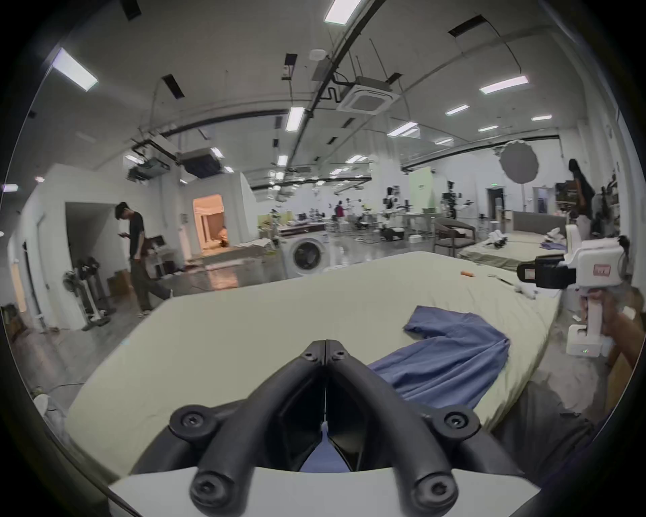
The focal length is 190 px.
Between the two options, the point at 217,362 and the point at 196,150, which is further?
the point at 196,150

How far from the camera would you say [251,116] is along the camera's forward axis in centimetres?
369.0

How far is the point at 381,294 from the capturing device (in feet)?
2.694

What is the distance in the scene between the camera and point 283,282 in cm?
116.6

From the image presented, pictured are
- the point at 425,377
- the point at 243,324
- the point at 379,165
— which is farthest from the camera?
the point at 379,165

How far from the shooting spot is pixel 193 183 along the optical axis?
564.0 centimetres

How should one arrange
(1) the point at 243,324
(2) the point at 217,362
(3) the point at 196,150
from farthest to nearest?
(3) the point at 196,150 → (1) the point at 243,324 → (2) the point at 217,362

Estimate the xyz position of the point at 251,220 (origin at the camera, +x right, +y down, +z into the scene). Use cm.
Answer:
(-285.7, -149.7, 709.8)

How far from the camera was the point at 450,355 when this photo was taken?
14.95 inches

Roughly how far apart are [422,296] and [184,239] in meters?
7.195

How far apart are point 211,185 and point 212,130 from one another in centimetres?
258.7

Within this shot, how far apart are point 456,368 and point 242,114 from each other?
5.511 metres

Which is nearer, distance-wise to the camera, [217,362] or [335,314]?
[217,362]

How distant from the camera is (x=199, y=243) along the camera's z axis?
20.059 feet

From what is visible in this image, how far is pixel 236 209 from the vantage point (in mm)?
6406

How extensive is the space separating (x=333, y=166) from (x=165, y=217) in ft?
25.841

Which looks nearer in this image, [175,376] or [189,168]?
[175,376]

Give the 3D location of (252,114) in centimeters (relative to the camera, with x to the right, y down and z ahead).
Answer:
(-175.7, -358.1, 362.1)

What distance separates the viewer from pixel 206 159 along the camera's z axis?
15.010ft

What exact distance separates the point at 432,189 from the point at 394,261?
15.995 feet

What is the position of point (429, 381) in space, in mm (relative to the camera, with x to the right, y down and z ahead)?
(241, 279, 331)

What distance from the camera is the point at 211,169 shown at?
5.265 m

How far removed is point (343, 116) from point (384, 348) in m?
9.030
